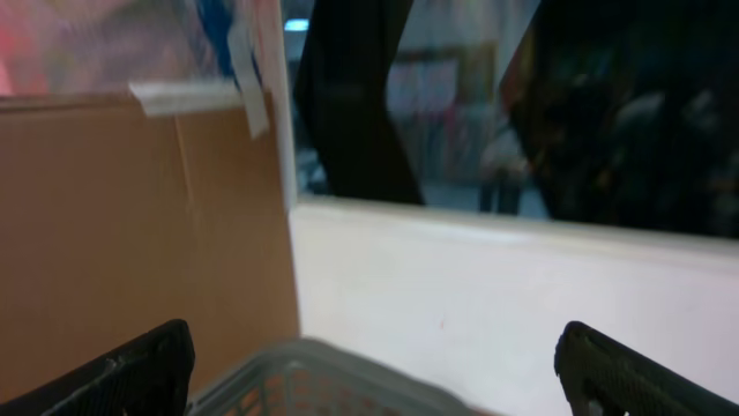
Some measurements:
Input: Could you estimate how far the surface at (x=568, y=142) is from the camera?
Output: 56.2 cm.
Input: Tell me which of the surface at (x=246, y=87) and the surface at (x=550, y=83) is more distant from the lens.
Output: The surface at (x=246, y=87).
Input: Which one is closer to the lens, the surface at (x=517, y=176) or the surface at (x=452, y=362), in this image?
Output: The surface at (x=517, y=176).
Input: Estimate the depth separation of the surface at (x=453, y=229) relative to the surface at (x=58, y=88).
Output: 22.1 cm.
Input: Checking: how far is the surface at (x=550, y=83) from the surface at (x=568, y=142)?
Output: 9.2 cm.
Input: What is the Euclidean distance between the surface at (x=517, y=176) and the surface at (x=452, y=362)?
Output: 37.2 cm.
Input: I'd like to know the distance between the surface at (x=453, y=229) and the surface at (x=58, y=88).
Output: 57.1 cm.
